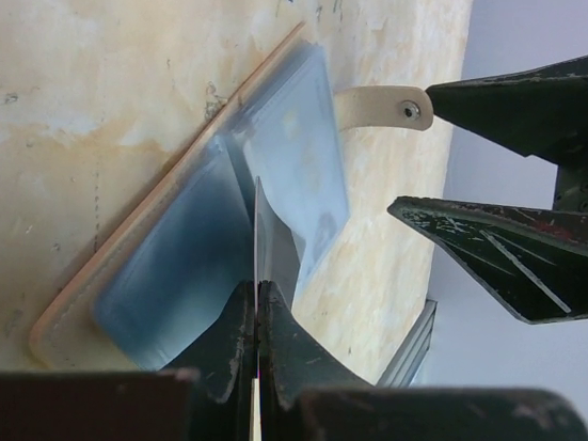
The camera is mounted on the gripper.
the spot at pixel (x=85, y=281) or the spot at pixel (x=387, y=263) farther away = spot at pixel (x=387, y=263)
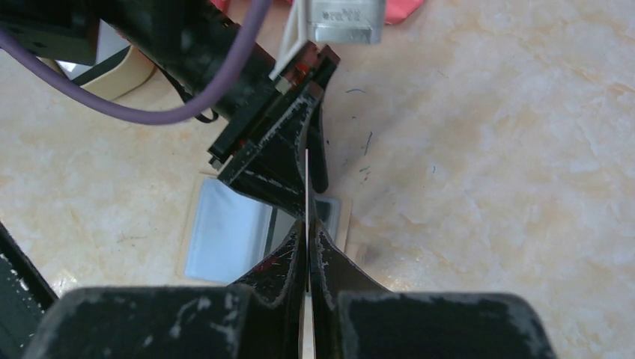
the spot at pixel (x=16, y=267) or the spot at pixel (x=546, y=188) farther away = spot at pixel (x=16, y=267)
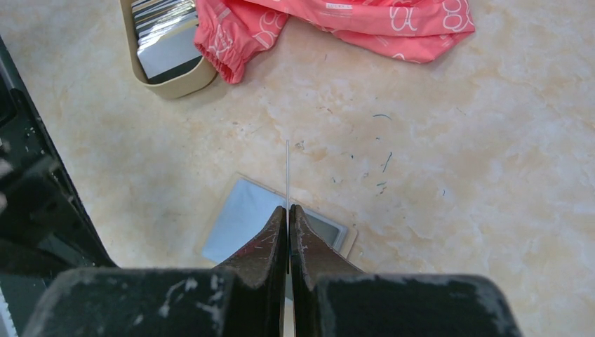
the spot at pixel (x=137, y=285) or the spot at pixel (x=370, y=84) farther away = spot at pixel (x=370, y=84)
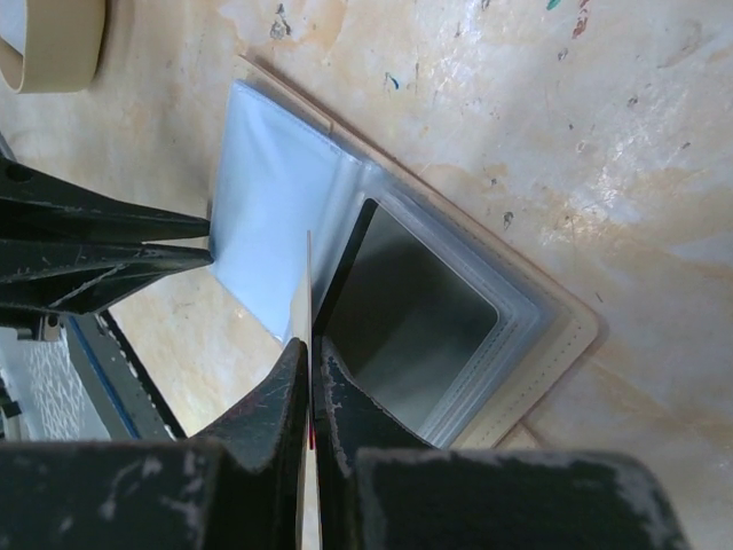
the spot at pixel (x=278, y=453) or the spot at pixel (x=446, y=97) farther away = spot at pixel (x=446, y=97)
